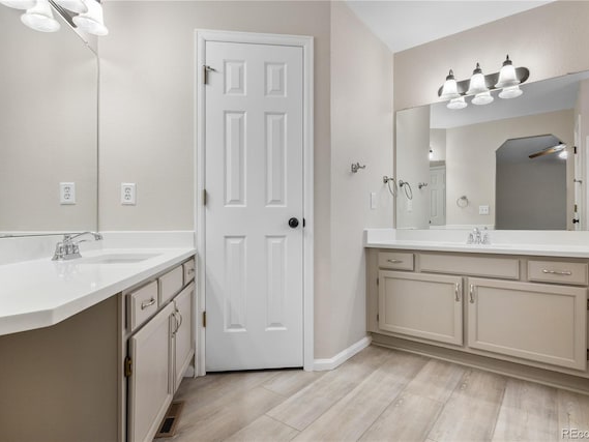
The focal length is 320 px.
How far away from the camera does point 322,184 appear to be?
2.03 meters

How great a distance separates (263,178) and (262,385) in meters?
1.22

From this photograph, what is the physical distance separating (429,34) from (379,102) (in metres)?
0.65

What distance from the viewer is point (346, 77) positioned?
7.20 ft

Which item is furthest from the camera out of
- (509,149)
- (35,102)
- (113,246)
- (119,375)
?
(509,149)

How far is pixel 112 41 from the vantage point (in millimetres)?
1853

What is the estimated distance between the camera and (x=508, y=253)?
1870mm

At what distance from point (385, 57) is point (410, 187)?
1.12 metres

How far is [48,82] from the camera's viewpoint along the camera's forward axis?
4.84ft

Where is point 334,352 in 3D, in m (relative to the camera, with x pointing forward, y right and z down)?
(2.07, 0.27, 0.86)

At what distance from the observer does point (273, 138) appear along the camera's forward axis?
77.9 inches

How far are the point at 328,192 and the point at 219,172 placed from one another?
0.69 metres

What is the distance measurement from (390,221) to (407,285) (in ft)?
2.07

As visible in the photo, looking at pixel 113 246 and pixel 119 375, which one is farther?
pixel 113 246

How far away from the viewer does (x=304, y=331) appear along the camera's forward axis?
2.01 m

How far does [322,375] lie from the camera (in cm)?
195

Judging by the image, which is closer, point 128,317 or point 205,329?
point 128,317

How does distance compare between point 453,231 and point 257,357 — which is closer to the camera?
point 257,357

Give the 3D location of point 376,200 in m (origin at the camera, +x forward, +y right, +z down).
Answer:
(2.52, 0.66, -0.17)

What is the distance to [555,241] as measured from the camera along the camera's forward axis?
2102 mm

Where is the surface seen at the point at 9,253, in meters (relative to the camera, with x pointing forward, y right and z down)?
(1.24, -1.10, 0.12)

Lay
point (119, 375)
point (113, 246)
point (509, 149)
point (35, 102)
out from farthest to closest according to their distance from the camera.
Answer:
point (509, 149) → point (113, 246) → point (35, 102) → point (119, 375)

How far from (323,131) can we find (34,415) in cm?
183
